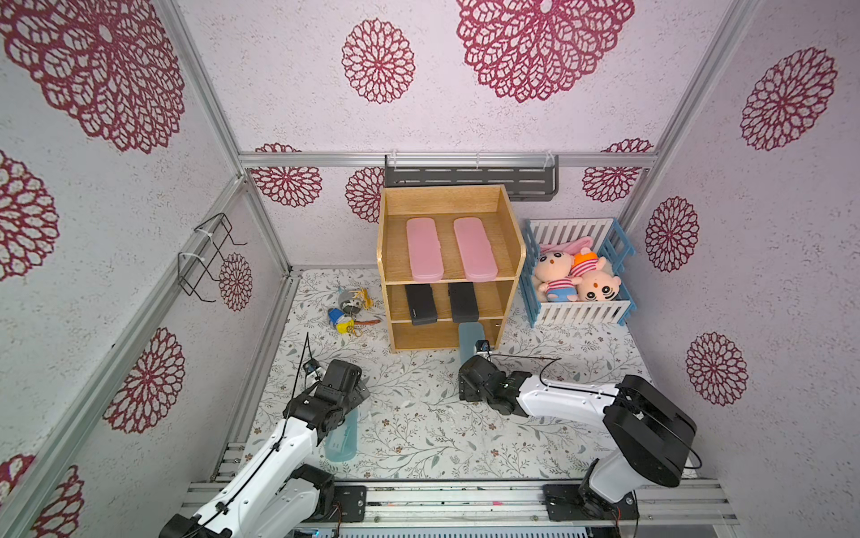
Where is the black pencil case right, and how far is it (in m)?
(465, 292), 0.925 m
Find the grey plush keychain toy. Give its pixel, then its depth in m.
(350, 305), 1.057 m
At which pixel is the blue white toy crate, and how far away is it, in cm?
(612, 242), 115.4 cm
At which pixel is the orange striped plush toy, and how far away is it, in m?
(594, 281), 1.015 m
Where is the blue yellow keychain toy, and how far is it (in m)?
(344, 324), 1.032 m
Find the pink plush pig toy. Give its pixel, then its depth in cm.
(553, 265), 103.1 cm
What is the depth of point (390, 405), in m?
0.91
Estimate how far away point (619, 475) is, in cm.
56.8
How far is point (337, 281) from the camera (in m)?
1.20
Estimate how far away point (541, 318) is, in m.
1.05
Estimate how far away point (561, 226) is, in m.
1.10
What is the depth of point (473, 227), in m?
0.86
